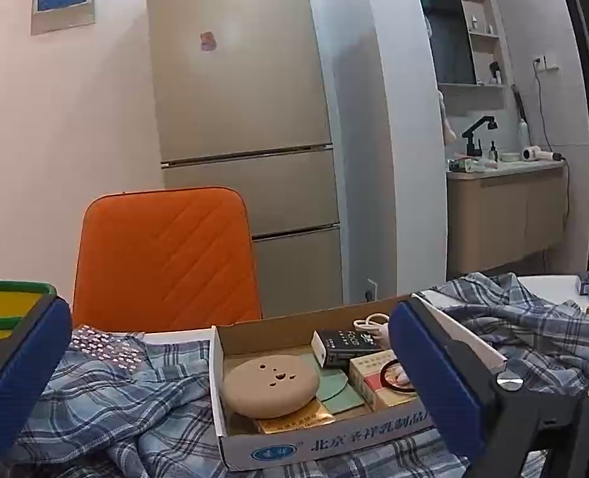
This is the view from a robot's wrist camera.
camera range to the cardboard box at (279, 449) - 0.24 meters.
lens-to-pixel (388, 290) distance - 1.45 meters.
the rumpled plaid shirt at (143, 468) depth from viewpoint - 0.21 meters.
